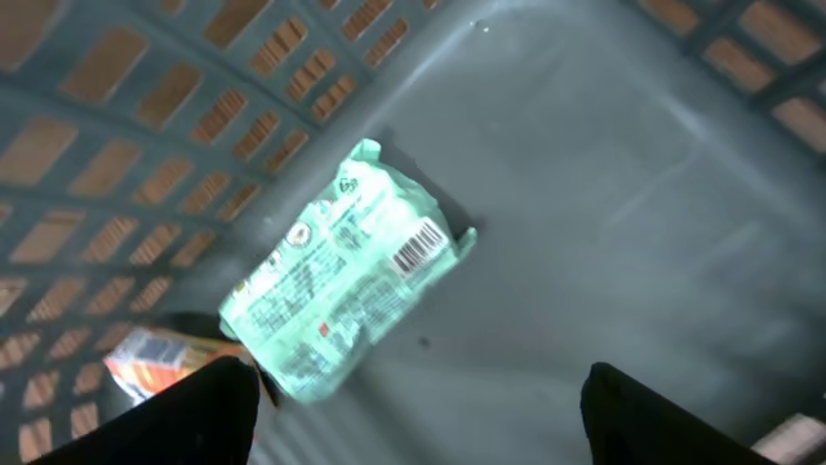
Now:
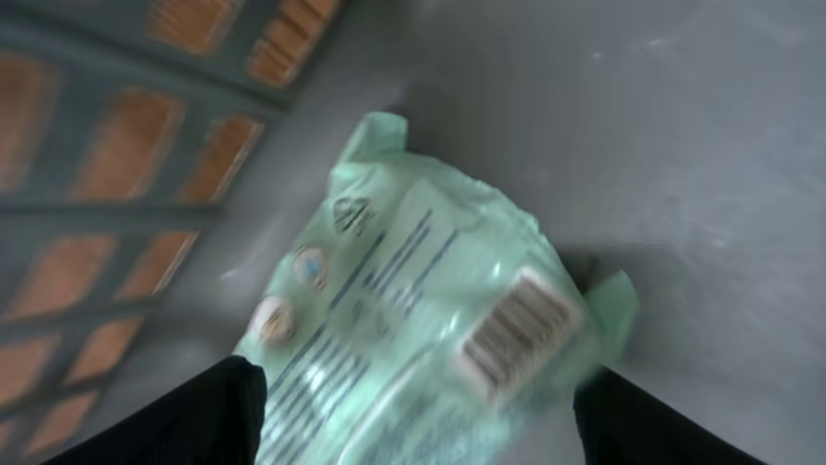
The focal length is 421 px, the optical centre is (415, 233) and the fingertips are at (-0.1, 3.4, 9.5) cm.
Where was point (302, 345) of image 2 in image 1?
[313, 249]
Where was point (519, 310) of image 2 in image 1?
[421, 237]
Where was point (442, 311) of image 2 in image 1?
[386, 236]
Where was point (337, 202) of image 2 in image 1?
[341, 179]
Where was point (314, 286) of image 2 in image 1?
[323, 218]
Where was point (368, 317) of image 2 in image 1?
[348, 237]
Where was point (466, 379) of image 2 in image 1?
[393, 269]
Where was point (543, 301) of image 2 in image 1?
[433, 233]
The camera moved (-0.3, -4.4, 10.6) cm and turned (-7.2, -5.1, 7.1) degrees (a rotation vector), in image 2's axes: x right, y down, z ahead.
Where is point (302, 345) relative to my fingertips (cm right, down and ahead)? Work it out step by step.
Same point in image 1: (313, 249)
Lens distortion: small
Without the rotation = (313, 249) rotated by (7.2, 5.1, -7.1) degrees = (351, 206)
Shift in y = 206 - 345 = -139 px
Pixels from centre = 206 - 233 = -27 px
Depth = (focal length × move down - pixels from centre × move ahead) / shift = (421 × (-4.4) - (-27) × 10.6) / (-139) = (-1852.4 - (-286.2)) / (-139) = -1566.2 / (-139) = 11.3 cm
Right of the camera = (x - centre x) × depth / focal length = (302 - 415) × 11.3 / 421 = -3.0 cm
Down from the camera = (y - centre y) × depth / focal length = (345 - 233) × 11.3 / 421 = 3.0 cm
Offset = (right, down, depth) - fingertips = (-3.0, 3.0, 11.3) - (-0.1, 3.4, 9.5) = (-2.9, -0.4, 1.8) cm
Would closing now pinch that exact spot? no
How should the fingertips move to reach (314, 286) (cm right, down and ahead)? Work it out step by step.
Same point in image 1: (323, 218)
Lens distortion: small
Without the rotation = (323, 218) rotated by (7.2, 5.1, -7.1) degrees = (356, 174)
Shift in y = 174 - 286 = -112 px
Pixels from centre = 174 - 233 = -59 px
Depth = (focal length × move down - pixels from centre × move ahead) / shift = (421 × (-4.4) - (-59) × 10.6) / (-112) = (-1852.4 - (-625.4)) / (-112) = -1227 / (-112) = 11.0 cm
Right of the camera = (x - centre x) × depth / focal length = (314 - 415) × 11.0 / 421 = -2.6 cm
Down from the camera = (y - centre y) × depth / focal length = (286 - 233) × 11.0 / 421 = 1.4 cm
Offset = (right, down, depth) - fingertips = (-2.6, 1.4, 11.0) - (-0.1, 3.4, 9.5) = (-2.5, -2.0, 1.5) cm
Would closing now pinch that exact spot? no
